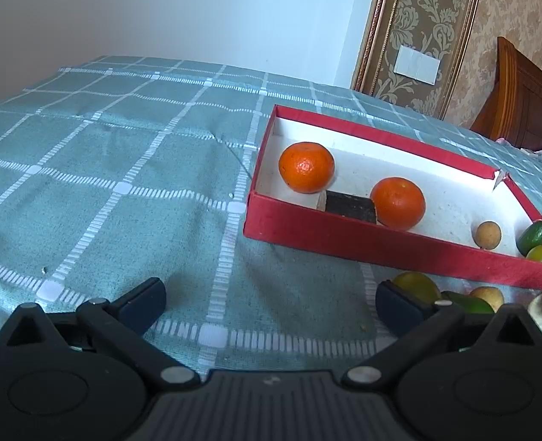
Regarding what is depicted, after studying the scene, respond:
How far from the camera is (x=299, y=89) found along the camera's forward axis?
554 mm

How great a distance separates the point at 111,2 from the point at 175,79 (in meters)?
0.45

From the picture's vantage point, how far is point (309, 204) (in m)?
0.25

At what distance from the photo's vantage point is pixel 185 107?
372mm

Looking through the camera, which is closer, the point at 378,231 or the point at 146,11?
the point at 378,231

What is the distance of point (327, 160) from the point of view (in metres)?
0.25

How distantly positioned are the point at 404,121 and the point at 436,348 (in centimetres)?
55.4

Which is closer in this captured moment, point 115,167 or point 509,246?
point 115,167

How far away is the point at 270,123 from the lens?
0.963 feet

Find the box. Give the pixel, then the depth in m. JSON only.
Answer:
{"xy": [365, 247], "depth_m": 0.197}

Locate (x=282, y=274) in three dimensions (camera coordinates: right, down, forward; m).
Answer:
(0.007, 0.032, 0.188)

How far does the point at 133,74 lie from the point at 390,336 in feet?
1.73

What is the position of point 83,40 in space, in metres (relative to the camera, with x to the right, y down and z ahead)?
(-0.519, -0.485, 0.659)

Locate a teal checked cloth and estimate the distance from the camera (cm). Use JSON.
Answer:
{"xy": [109, 174], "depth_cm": 23.2}

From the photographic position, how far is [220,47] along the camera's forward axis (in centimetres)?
77.8

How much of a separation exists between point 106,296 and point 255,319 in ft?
0.26

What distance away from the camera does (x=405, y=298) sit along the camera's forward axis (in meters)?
0.11

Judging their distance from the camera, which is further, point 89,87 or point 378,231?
point 89,87

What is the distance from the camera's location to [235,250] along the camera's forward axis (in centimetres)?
19.5
